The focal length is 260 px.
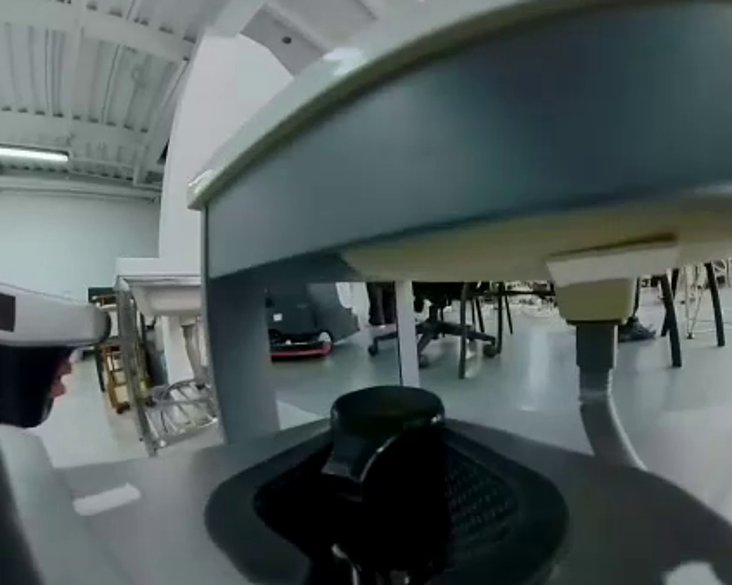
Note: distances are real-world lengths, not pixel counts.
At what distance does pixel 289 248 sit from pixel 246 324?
0.159 m

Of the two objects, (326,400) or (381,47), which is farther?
(326,400)

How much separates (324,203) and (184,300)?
90.3 centimetres

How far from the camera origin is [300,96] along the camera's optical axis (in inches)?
4.82

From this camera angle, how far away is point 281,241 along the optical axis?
0.154 m

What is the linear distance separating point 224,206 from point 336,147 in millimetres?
134

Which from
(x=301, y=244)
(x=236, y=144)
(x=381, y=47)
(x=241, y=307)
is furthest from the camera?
(x=241, y=307)

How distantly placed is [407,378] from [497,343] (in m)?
0.775

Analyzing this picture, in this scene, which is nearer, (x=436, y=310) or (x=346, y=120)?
(x=346, y=120)

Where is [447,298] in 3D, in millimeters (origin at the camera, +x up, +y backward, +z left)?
(-29, -1193, -383)

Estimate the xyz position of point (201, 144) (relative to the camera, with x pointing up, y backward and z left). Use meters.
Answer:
(0.915, -1.404, 1.054)

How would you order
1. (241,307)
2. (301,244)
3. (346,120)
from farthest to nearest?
(241,307)
(301,244)
(346,120)

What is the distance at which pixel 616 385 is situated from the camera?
1.820 feet

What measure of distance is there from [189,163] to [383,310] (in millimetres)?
1923

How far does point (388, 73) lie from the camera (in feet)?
0.309

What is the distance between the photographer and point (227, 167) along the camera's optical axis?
17.7 centimetres

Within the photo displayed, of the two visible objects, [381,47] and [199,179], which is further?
[199,179]

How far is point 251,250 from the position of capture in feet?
0.585

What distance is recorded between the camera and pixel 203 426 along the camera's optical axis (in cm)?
78.8

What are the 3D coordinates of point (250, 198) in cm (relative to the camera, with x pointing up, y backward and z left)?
(6.6, -17.3, 8.2)

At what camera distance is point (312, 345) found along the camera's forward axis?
53.59 inches

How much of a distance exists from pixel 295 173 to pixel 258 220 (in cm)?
4.7

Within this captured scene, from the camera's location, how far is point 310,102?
0.390 feet
